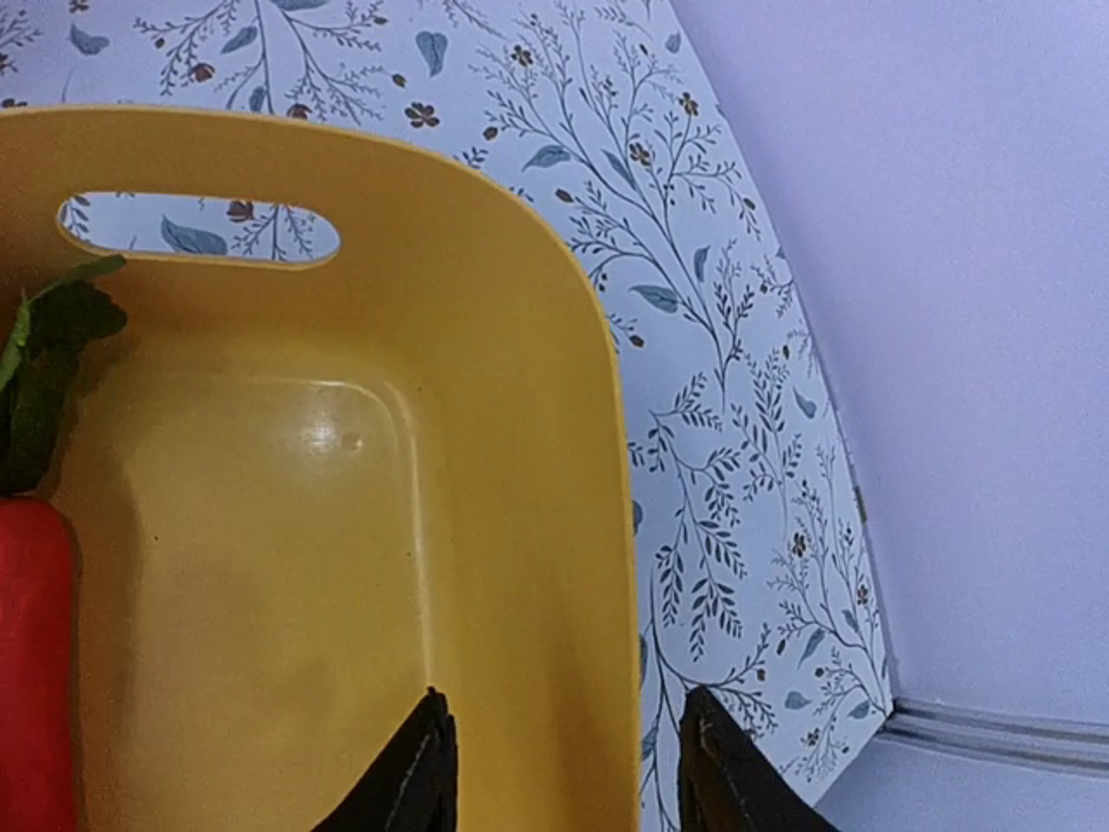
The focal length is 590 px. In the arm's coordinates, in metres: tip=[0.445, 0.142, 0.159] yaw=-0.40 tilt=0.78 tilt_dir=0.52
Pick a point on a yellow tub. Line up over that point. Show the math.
Yellow tub: pixel (340, 486)
Going straight down, the gripper lands at: (380, 603)
Error right in the picture ~ -0.014 m
Error up in the picture ~ 0.044 m
Picture right, in the arm's axes = (cos(yaw), sin(yaw)) = (cos(-0.40), sin(-0.40)) = (0.921, -0.389)
Picture up, in the arm's axes = (-sin(yaw), cos(yaw)) = (0.389, 0.921)
Move = error right * picture right + error up * picture up = -0.014 * (0.921, -0.389) + 0.044 * (0.389, 0.921) = (0.004, 0.046) m
New position = tip + move = (0.445, 0.142) + (0.004, 0.046) = (0.449, 0.188) m
Length of the move = sqrt(0.004**2 + 0.046**2) = 0.046 m
Lined up already (within 0.02 m)? 0.046 >= 0.02, so no
